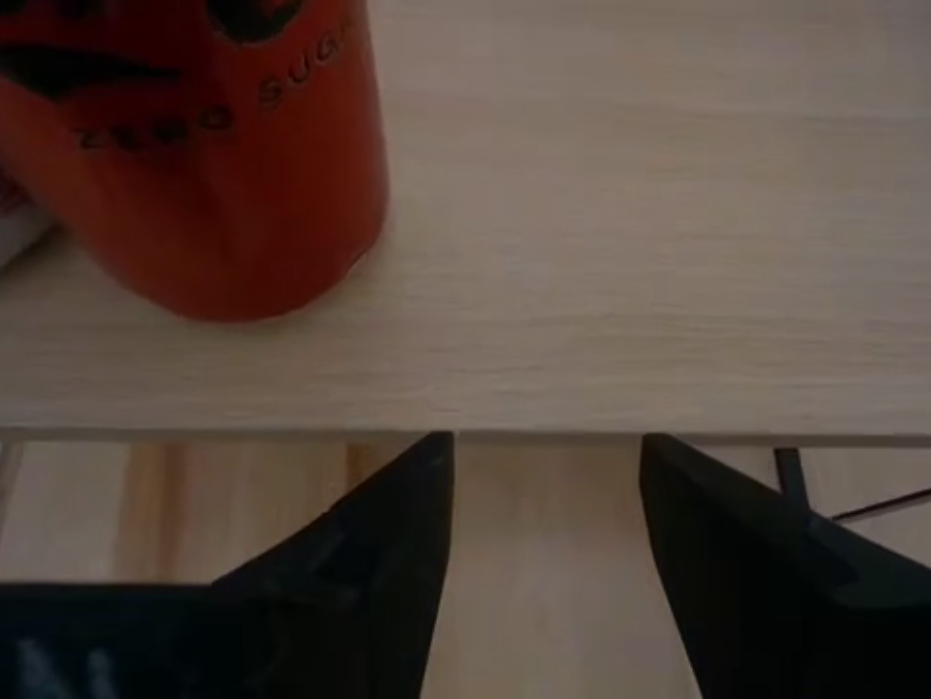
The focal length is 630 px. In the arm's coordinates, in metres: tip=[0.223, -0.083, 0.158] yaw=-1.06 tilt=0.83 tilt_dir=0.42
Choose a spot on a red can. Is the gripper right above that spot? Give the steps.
Red can: pixel (177, 113)
Where the gripper would land: (483, 586)
Gap right in the picture ≈ -0.058 m
Gap up in the picture ≈ 0.036 m
Picture right, in the arm's axes = (cos(yaw), sin(yaw)) = (cos(-1.06), sin(-1.06)) = (0.489, -0.872)
Picture up, in the arm's axes = (-sin(yaw), cos(yaw)) = (0.872, 0.489)
Move = gap right * picture right + gap up * picture up = -0.058 * (0.489, -0.872) + 0.036 * (0.872, 0.489) = (0.003, 0.068) m
New position = tip + move = (0.223, -0.083) + (0.003, 0.068) = (0.226, -0.015) m
Length of the move = sqrt(0.003^2 + 0.068^2) = 0.068 m
Lined up (within 0.02 m)? 0.068 >= 0.02, so no
